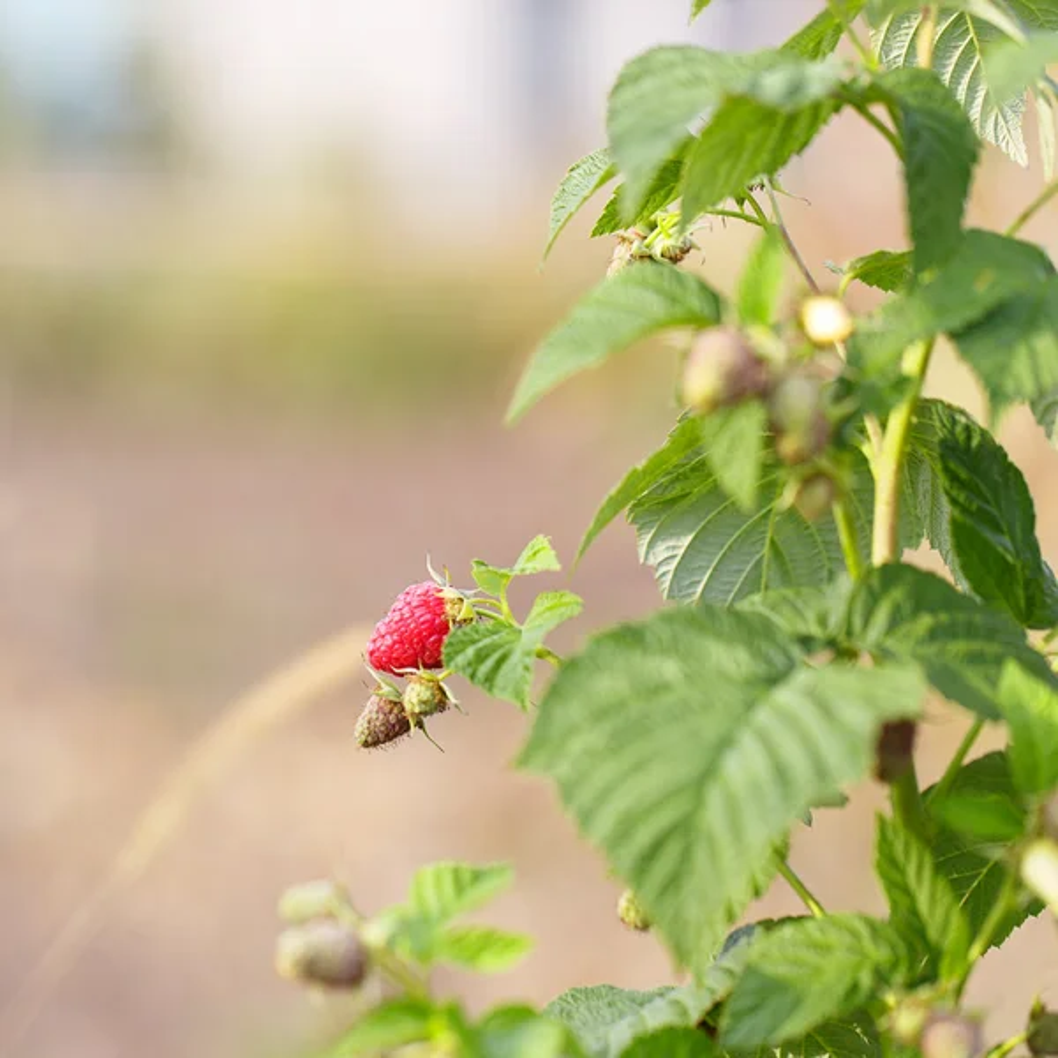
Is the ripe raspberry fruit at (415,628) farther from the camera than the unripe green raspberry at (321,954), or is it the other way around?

The ripe raspberry fruit is the more distant one.

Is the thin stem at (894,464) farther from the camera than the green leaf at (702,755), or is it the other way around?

The thin stem is the more distant one.

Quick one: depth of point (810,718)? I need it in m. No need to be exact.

That's 0.40 m.

